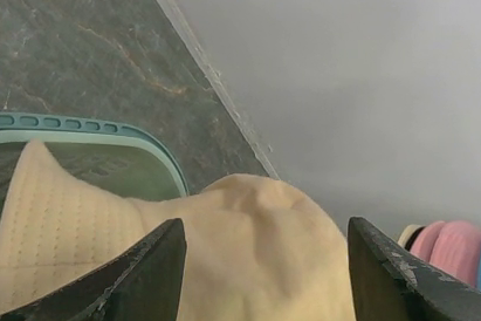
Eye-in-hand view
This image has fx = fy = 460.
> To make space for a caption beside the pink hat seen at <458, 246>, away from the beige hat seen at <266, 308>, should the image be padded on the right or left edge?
right
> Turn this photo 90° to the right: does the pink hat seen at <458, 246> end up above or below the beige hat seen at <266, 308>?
below
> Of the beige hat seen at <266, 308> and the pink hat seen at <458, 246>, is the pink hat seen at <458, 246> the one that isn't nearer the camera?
yes
